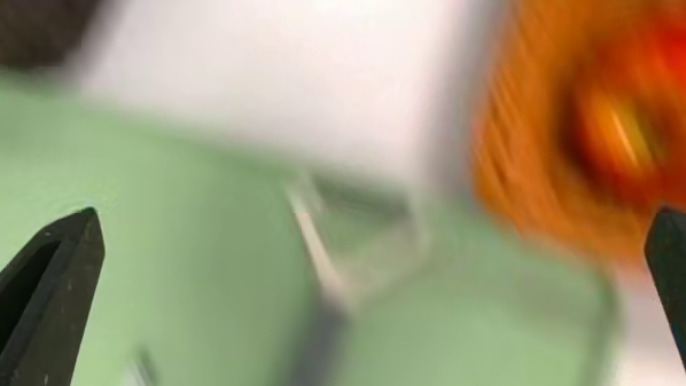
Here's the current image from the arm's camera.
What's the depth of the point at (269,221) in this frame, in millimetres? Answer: Close to 390mm.
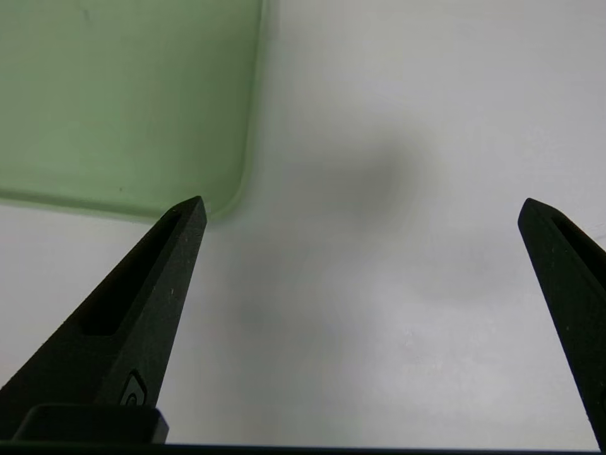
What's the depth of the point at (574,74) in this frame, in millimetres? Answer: Close to 228mm.
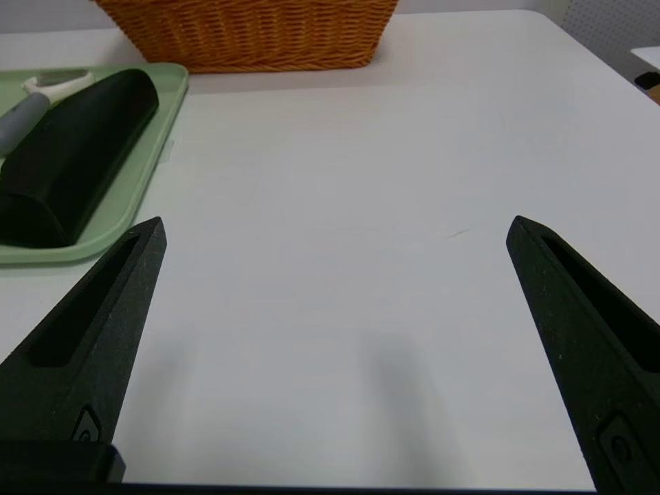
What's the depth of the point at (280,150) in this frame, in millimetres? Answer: Close to 337mm.
